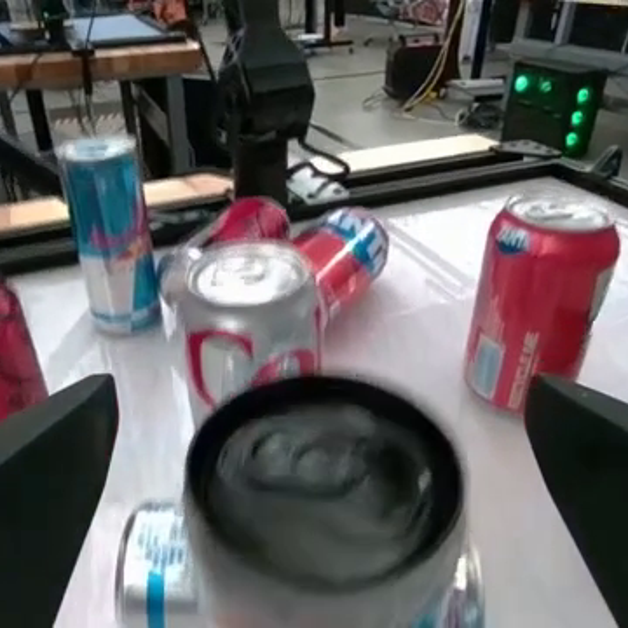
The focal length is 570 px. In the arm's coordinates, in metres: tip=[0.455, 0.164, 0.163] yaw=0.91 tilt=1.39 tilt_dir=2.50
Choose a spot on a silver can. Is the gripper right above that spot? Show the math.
Silver can: at (325, 498)
Spot straight below the gripper: (328, 464)
Error right in the image ≈ -0.002 m
Error up in the image ≈ -0.008 m
Image right, in the arm's axes = (cos(yaw), sin(yaw)) = (cos(0.91), sin(0.91)) = (0.614, 0.790)
Image up, in the arm's axes = (-sin(yaw), cos(yaw)) = (-0.790, 0.614)
Move = error right × image right + error up × image up = -0.002 × (0.614, 0.790) + (-0.008) × (-0.790, 0.614) = (0.005, -0.006) m
Target = tip + move = (0.455, 0.164) + (0.005, -0.006) = (0.460, 0.158) m
Length of the move = √(0.005² + (-0.006)²) = 0.008 m
Lined up (within 0.02 m)? 0.008 < 0.02, so yes
